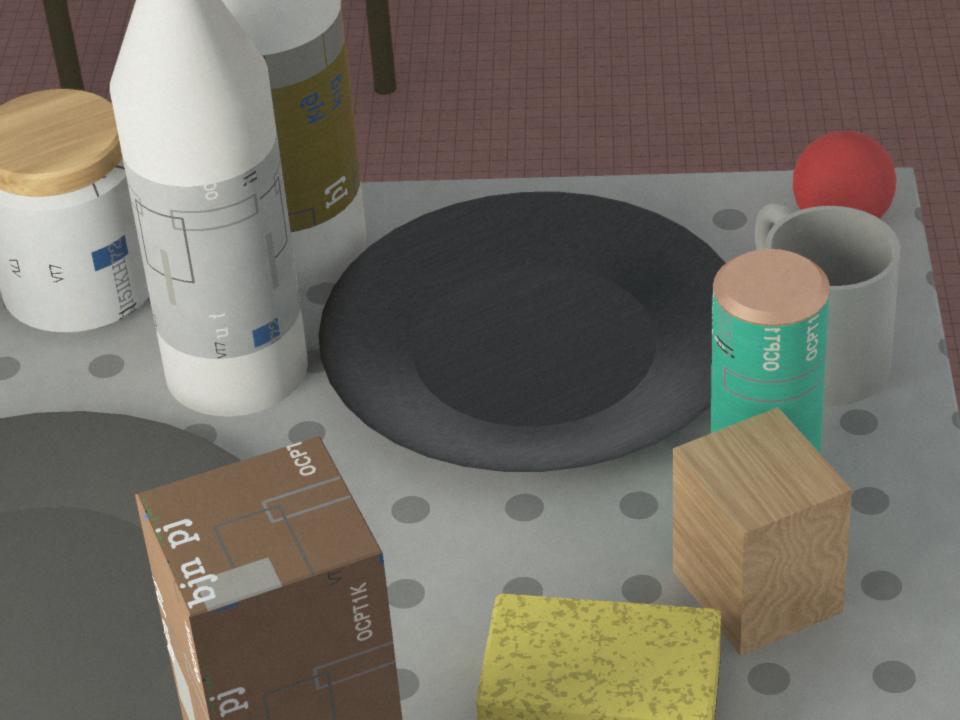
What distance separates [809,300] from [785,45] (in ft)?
6.36

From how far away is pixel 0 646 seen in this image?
3.599ft

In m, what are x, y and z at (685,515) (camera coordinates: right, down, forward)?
(0.095, 0.072, 1.076)

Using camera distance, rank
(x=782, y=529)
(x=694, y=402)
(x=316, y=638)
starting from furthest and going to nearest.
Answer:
1. (x=694, y=402)
2. (x=782, y=529)
3. (x=316, y=638)

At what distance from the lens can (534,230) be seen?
1.30 metres

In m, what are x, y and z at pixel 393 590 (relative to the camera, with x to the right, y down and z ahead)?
(-0.041, 0.110, 1.115)

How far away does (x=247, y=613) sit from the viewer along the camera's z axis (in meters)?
0.85

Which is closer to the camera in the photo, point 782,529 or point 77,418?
point 782,529

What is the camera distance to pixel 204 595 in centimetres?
85.0

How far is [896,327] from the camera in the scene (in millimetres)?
1238

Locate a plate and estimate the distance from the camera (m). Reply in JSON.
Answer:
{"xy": [525, 331], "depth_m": 1.246}

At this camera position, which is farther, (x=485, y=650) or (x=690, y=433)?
(x=690, y=433)

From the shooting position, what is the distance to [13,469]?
1.18m

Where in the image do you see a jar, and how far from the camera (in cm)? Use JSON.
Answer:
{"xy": [66, 214], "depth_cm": 121.2}

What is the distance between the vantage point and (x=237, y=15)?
46.08 inches

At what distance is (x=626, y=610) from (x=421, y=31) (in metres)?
2.04

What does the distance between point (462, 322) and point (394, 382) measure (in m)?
0.06

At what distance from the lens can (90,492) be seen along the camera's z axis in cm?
116.8

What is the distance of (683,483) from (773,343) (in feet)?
0.25
